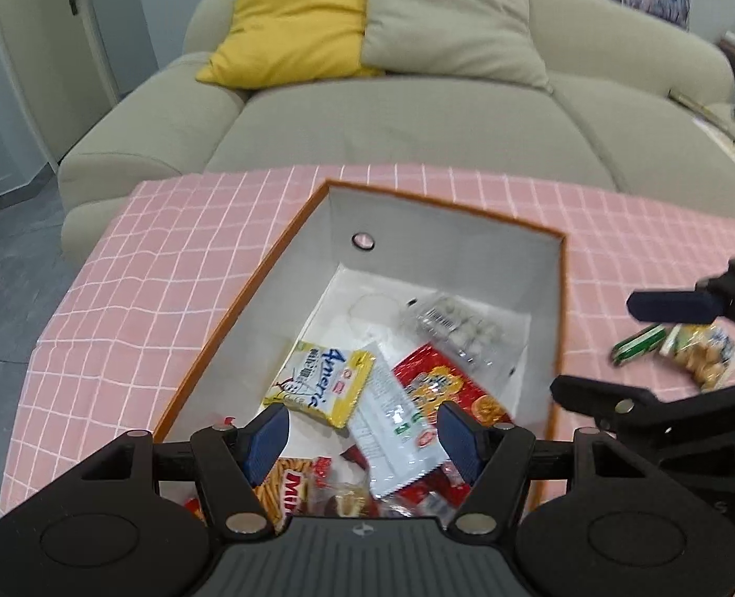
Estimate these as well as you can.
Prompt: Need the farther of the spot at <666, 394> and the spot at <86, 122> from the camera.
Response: The spot at <86, 122> is further.

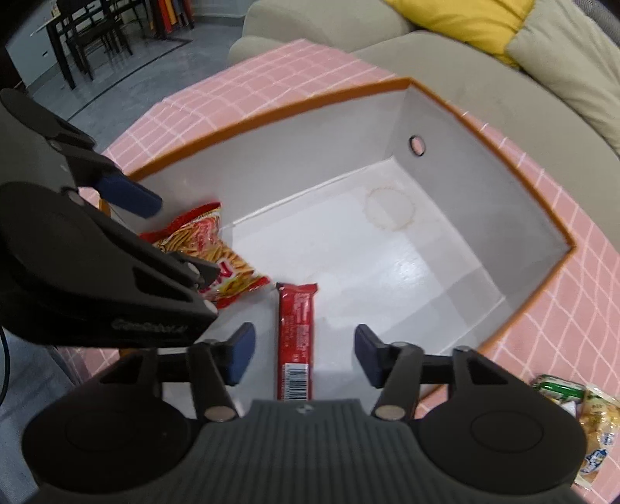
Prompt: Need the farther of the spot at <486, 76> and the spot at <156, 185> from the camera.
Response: The spot at <486, 76> is further.

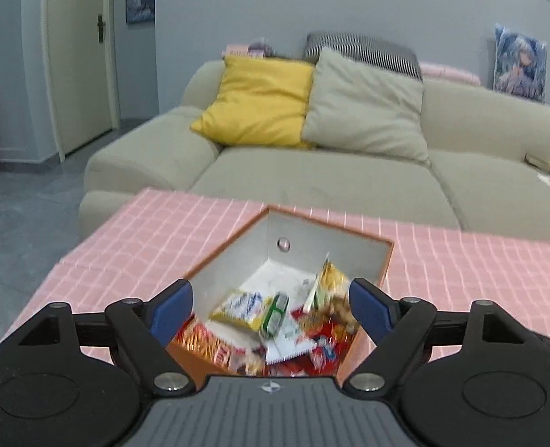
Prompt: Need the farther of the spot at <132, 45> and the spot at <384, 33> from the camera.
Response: The spot at <132, 45> is further.

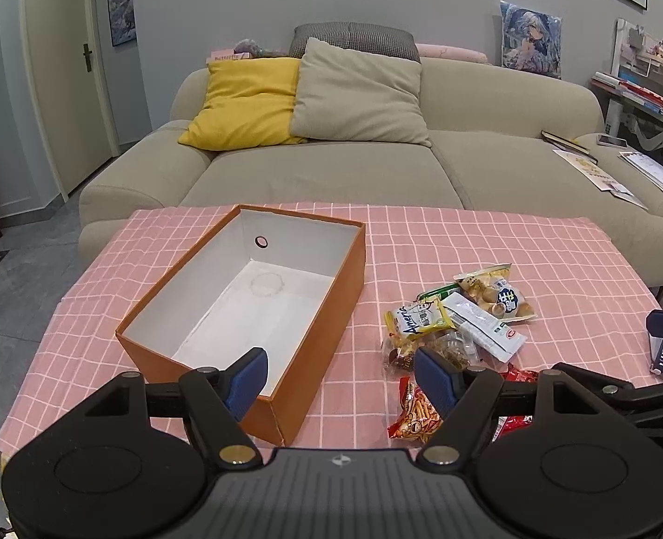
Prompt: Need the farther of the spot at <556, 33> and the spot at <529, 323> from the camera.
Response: The spot at <556, 33> is further.

